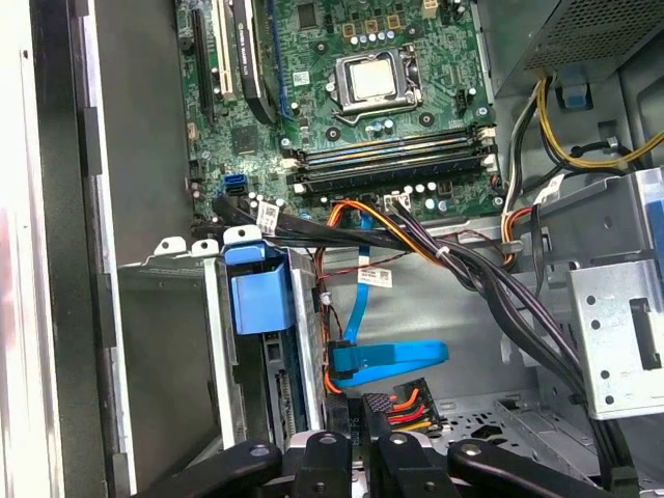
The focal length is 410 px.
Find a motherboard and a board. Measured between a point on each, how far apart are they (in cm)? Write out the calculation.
Motherboard: at (322, 103), depth ≈ 33.5 cm
Board: at (229, 144), depth ≈ 33.7 cm
Difference in the image plane ≈ 8.3 cm
Depth difference = 33.7 - 33.5 = 0.2 cm
Distance = √(difference in the image plane² + depth difference²) = √(8.3² + 0.2²) = 8.3 cm
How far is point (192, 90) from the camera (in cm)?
34.4
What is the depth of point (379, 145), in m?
0.322
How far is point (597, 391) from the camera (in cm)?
16.4
